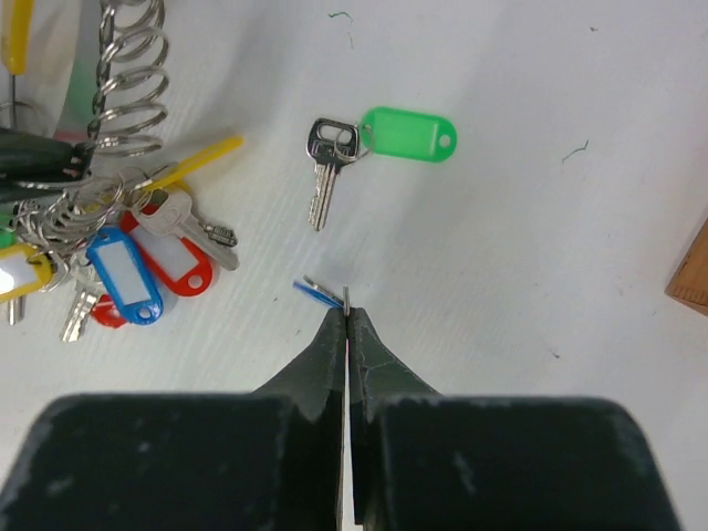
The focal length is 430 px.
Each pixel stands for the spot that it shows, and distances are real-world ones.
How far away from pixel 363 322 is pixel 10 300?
0.575 feet

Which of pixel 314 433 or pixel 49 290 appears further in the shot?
pixel 49 290

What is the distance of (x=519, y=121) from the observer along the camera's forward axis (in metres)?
0.215

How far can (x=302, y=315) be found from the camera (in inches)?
8.63

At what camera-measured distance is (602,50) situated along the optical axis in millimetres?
213

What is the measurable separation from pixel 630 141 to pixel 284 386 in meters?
0.230

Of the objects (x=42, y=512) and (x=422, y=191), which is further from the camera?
(x=422, y=191)

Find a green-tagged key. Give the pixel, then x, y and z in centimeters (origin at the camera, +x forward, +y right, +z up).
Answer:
(382, 144), at (20.6, 1.3, 5.8)

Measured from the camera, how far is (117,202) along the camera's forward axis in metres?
0.177

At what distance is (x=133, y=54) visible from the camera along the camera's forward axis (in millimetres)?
120

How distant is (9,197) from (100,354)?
11.6 centimetres

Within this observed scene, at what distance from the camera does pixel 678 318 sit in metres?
0.247

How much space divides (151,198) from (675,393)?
0.310 metres

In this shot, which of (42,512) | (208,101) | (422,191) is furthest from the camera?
(422,191)

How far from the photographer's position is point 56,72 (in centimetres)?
18.5

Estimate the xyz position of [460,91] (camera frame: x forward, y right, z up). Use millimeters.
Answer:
(208, 52, 85)

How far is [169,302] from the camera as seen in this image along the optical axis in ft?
0.686

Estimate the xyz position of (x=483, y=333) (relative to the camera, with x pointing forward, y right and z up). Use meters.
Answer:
(0.234, 0.070, -0.036)
